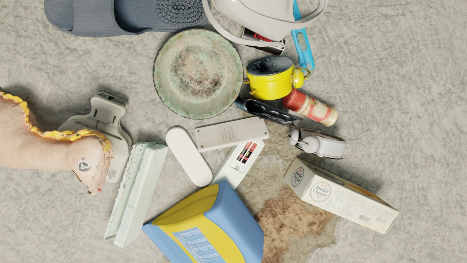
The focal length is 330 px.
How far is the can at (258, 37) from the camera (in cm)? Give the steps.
Edge pixels: (240, 35), (284, 48)
Physical span parallel to the image plane ≈ 8.3 cm
Span in pixels = sqrt((284 - 240)^2 + (48 - 35)^2) = 46 px
Distance = focal length * physical span / span in pixels = 330 * 8.3 / 46 = 59.5 cm
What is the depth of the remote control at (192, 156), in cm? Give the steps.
Edge pixels: (170, 128), (207, 185)
Physical span parallel to the image plane ≈ 13.3 cm
Span in pixels = sqrt((207 - 170)^2 + (185 - 128)^2) = 68 px
Distance = focal length * physical span / span in pixels = 330 * 13.3 / 68 = 64.5 cm
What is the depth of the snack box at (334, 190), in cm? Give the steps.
Edge pixels: (285, 172), (393, 222)
Physical span parallel to the image plane ≈ 24.1 cm
Span in pixels = sqrt((393 - 285)^2 + (222 - 172)^2) = 119 px
Distance = focal length * physical span / span in pixels = 330 * 24.1 / 119 = 66.8 cm
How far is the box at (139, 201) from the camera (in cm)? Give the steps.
Edge pixels: (152, 141), (117, 246)
Physical span parallel to the image plane ≈ 20.6 cm
Span in pixels = sqrt((152 - 117)^2 + (246 - 141)^2) = 111 px
Distance = focal length * physical span / span in pixels = 330 * 20.6 / 111 = 61.2 cm
